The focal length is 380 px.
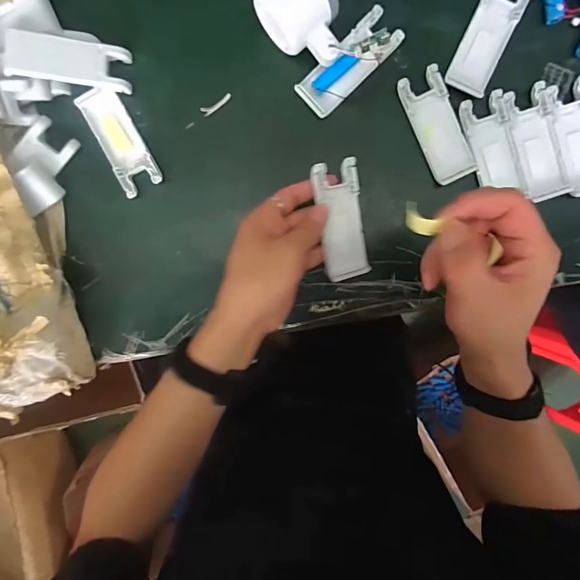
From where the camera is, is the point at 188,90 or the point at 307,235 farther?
the point at 188,90

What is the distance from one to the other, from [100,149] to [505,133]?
392 millimetres

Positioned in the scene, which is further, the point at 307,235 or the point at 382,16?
the point at 382,16

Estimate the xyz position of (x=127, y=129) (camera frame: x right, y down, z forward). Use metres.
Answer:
(-0.160, -0.159, 0.368)

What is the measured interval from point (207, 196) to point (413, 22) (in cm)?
25.5

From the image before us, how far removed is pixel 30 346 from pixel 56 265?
8.1cm

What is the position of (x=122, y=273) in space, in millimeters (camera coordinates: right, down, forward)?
(-173, -18, 387)

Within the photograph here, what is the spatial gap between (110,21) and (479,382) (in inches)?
18.62

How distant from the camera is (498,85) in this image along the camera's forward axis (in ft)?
1.140

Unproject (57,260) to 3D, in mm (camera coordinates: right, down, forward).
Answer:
(-235, -30, 377)

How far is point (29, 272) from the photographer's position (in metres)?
0.353

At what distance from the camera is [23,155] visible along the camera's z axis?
13.70 inches

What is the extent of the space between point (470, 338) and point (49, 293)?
37.1 cm

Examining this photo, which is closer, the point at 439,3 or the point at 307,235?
the point at 307,235

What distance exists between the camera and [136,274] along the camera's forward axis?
0.386 meters

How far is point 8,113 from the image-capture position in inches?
13.75

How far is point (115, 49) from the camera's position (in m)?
0.350

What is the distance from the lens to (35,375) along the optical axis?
13.82 inches

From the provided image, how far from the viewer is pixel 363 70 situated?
350 mm

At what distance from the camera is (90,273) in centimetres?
38.4
